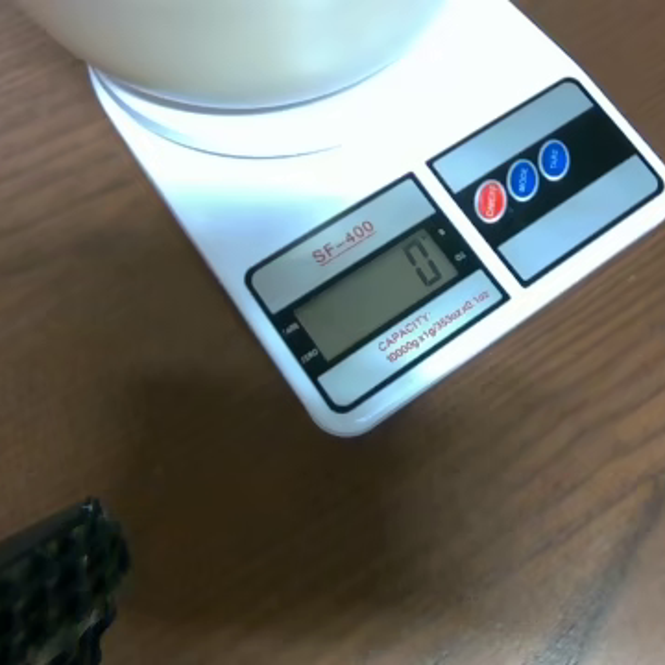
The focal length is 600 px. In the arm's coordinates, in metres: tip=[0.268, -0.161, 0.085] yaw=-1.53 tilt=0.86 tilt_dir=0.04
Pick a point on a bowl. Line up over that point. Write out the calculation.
Bowl: pixel (244, 54)
Spot straight below the gripper: (400, 565)
Gap right in the image ≈ -0.040 m
Gap up in the image ≈ 0.118 m
Image right, in the arm's axes = (cos(yaw), sin(yaw)) = (cos(-1.53), sin(-1.53)) = (0.041, -0.999)
Image up, in the arm's axes = (-sin(yaw), cos(yaw)) = (0.999, 0.041)
Move = gap right × image right + gap up × image up = -0.040 × (0.041, -0.999) + 0.118 × (0.999, 0.041) = (0.116, 0.045) m
New position = tip + move = (0.268, -0.161) + (0.116, 0.045) = (0.384, -0.116) m
Length of the move = √(0.116² + 0.045²) = 0.124 m
Lined up to begin with (within 0.02 m)? 0.124 ≥ 0.02, so no
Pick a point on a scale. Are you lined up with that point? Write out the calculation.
Scale: pixel (385, 278)
Spot straight below the gripper: (400, 565)
Gap right in the image ≈ -0.006 m
Gap up in the image ≈ 0.086 m
Image right, in the arm's axes = (cos(yaw), sin(yaw)) = (cos(-1.53), sin(-1.53)) = (0.041, -0.999)
Image up, in the arm's axes = (-sin(yaw), cos(yaw)) = (0.999, 0.041)
Move = gap right × image right + gap up × image up = -0.006 × (0.041, -0.999) + 0.086 × (0.999, 0.041) = (0.086, 0.010) m
New position = tip + move = (0.268, -0.161) + (0.086, 0.010) = (0.354, -0.151) m
Length of the move = √(0.086² + 0.010²) = 0.087 m
Lined up (within 0.02 m)? 0.087 ≥ 0.02, so no
